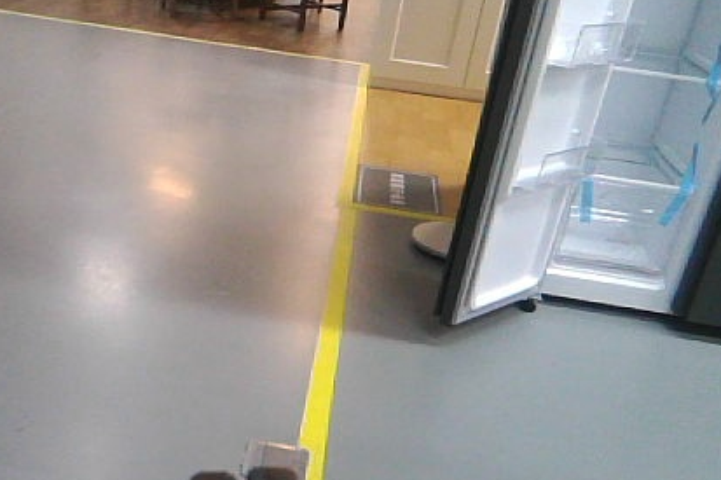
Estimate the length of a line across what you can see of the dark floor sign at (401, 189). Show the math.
Real span ≈ 27.4 cm
Edges: (359, 183), (436, 195)
Apparent span = √((436 - 359)² + (195 - 183)²) = 78 px
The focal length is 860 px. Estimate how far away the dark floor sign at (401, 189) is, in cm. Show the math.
Distance = focal length · real span / apparent span = 860 · 27.4 / 78 = 302.1 cm
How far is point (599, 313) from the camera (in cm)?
230.1
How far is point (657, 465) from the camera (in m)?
1.716
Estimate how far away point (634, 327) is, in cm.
224.4
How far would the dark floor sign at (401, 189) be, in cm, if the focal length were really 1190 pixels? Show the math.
Distance = focal length · real span / apparent span = 1190 · 27.4 / 78 = 418.0 cm
